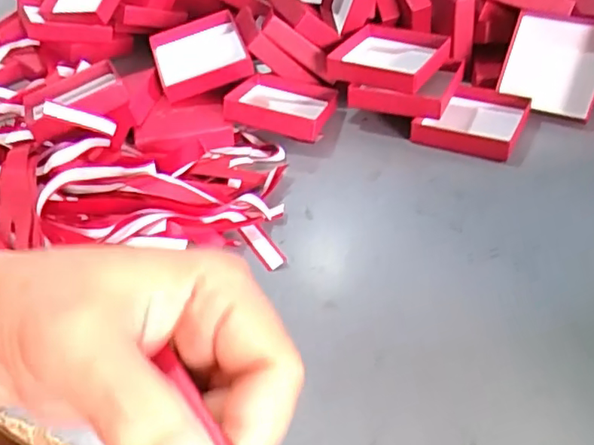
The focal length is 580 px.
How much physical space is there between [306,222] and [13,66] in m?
0.47

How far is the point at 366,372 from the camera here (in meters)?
0.35

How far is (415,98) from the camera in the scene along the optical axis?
53.9cm

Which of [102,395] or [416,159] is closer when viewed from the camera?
[102,395]

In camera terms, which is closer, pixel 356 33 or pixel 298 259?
pixel 298 259

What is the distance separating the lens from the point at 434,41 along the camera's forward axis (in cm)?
59.6

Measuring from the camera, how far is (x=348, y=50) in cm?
59.8

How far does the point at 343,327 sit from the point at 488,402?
0.10 meters

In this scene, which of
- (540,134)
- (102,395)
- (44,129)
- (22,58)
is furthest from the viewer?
(22,58)

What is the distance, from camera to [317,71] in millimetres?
608

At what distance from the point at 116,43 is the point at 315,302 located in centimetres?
50.2

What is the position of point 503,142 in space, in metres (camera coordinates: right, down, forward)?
(0.183, -0.071, 0.516)

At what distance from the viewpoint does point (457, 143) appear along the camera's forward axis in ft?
1.77

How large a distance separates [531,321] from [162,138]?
0.35 meters

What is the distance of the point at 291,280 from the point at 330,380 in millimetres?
93

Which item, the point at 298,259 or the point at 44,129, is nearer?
the point at 298,259

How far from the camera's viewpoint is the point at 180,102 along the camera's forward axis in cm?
58.4

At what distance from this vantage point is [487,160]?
0.53 m

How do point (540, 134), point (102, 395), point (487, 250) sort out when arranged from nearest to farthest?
point (102, 395), point (487, 250), point (540, 134)

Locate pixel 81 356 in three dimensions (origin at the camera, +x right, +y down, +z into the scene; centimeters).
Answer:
(-5.3, 3.3, 14.3)

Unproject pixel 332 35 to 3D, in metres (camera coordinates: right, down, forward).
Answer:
(0.037, -0.197, 0.612)

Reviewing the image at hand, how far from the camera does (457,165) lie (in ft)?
1.71

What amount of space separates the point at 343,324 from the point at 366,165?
0.19 m
